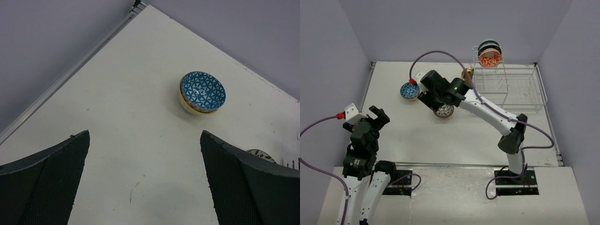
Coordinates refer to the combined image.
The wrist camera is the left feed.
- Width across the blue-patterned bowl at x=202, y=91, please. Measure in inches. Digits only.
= 4.6
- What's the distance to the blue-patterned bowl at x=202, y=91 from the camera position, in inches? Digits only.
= 19.8
